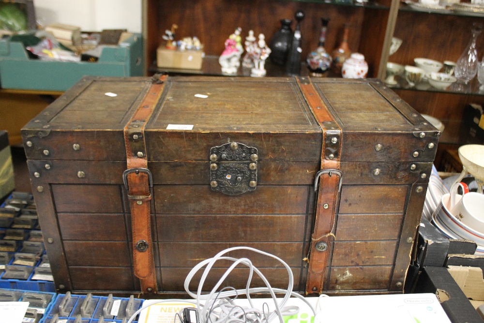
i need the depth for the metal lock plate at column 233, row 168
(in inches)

43.0 in

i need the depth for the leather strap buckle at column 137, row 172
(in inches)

42.5 in

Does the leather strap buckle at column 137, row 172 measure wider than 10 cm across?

no

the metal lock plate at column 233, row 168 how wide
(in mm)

86 mm

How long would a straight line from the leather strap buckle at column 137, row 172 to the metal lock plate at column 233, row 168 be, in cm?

17.5 cm

